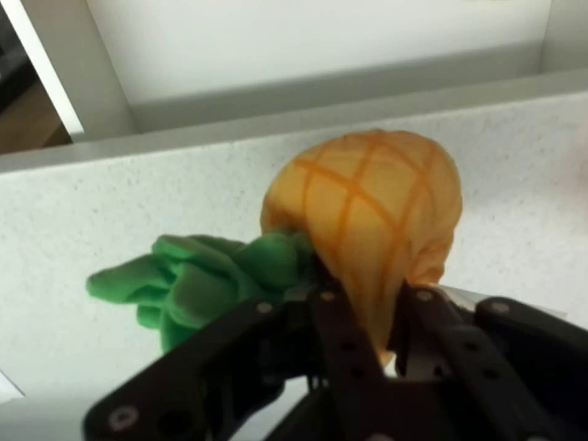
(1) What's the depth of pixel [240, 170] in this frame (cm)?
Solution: 26.8
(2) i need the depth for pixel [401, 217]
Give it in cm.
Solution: 14.2
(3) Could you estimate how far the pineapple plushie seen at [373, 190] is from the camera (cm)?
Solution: 14.5
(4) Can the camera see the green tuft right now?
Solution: Yes.
